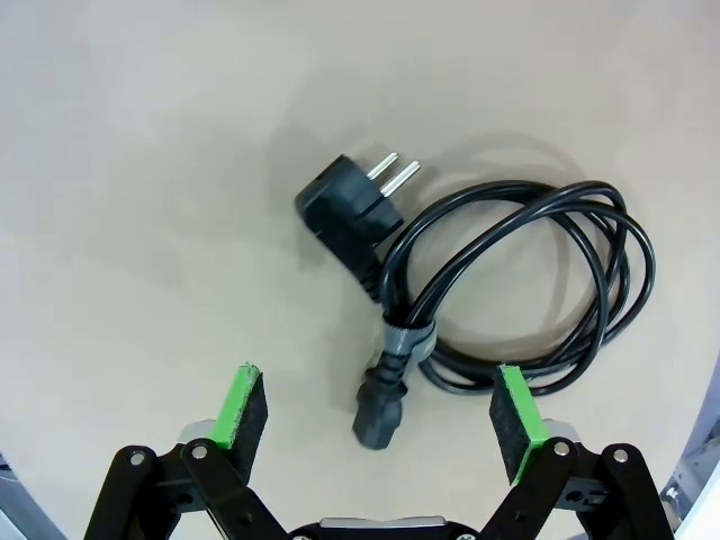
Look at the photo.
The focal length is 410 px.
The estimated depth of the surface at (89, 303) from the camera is 19 cm.
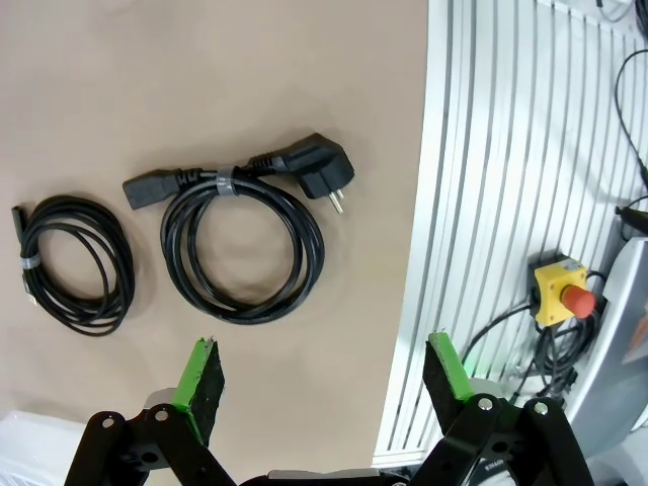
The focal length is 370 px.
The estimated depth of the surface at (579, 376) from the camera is 54 cm.
